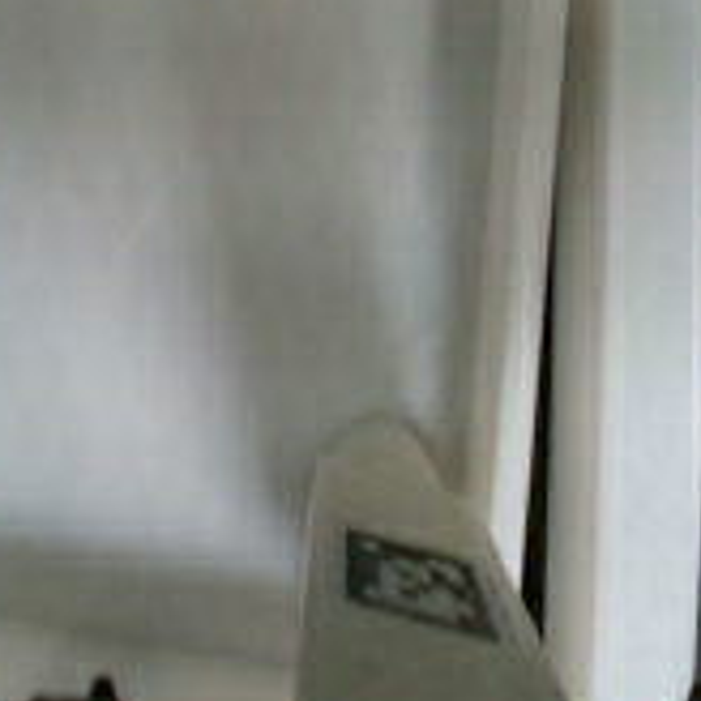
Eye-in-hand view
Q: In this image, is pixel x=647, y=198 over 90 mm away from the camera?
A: Yes
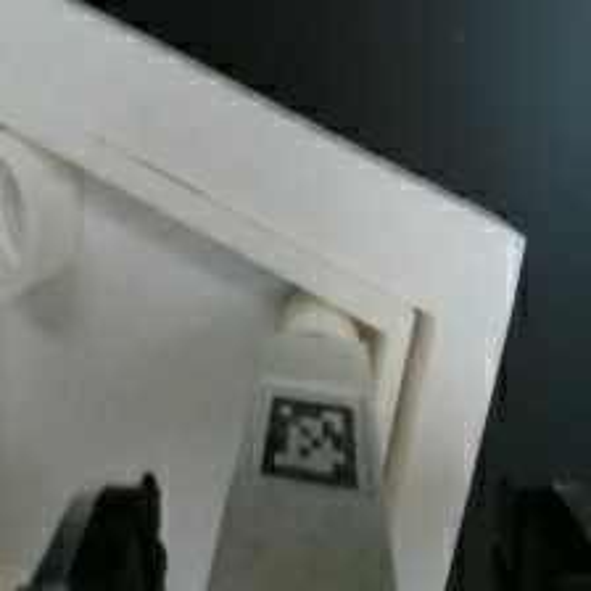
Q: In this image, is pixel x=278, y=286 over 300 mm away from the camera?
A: No
